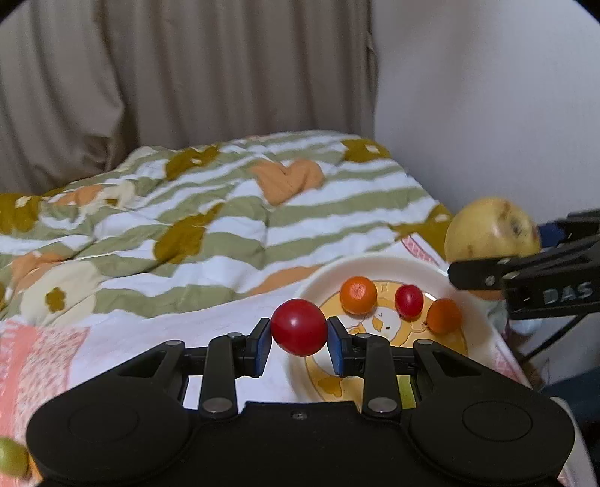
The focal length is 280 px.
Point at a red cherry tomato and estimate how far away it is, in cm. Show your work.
Location: (299, 327)
Endpoints: (280, 305), (319, 350)
Span in the image = sqrt((319 - 280)**2 + (350 - 305)**2) = 60 px
True span ~ 3.1 cm
Distance from the camera = focal length * true span / span in the image = 280 * 3.1 / 60 = 14.5 cm
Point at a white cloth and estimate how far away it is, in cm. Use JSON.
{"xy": [188, 330], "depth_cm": 27.6}
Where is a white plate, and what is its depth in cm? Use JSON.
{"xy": [375, 268], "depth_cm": 29.5}
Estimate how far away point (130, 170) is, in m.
0.903
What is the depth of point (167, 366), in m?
0.080
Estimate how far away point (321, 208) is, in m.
0.731
